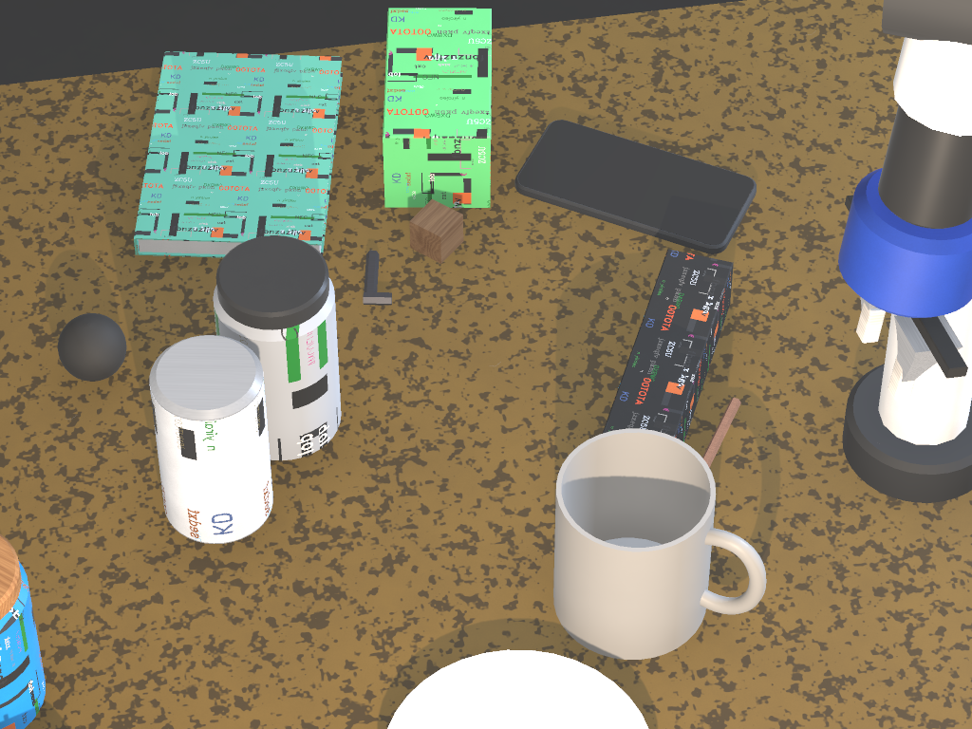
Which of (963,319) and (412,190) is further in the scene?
(412,190)

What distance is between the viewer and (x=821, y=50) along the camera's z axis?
7.305 ft

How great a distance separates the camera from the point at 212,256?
6.874 ft

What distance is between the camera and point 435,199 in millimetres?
2119

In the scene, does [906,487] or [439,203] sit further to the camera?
[439,203]

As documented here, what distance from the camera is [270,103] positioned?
2169mm

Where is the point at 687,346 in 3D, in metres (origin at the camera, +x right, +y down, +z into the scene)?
(0.125, -0.011, 1.988)

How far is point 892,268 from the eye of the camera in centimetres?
144.8

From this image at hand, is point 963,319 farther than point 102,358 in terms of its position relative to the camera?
No

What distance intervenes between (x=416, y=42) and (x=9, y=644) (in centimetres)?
55.7

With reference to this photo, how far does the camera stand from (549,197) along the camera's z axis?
2122mm

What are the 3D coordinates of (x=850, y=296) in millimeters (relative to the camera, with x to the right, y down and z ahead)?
(235, -44, 2072)

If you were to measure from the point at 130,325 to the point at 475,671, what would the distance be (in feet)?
1.192

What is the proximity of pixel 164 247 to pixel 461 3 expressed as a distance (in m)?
1.573

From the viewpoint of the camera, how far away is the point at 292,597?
1.910 meters

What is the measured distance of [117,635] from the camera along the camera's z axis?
6.206 ft

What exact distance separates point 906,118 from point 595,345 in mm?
646
